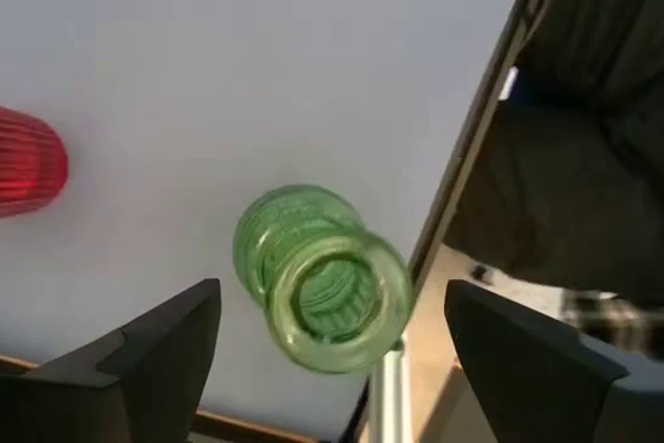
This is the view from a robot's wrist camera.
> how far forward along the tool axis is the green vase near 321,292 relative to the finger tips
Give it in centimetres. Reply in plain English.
Estimated 2.4 centimeters.
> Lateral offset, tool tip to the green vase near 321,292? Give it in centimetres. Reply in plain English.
Looks like 0.1 centimeters left.
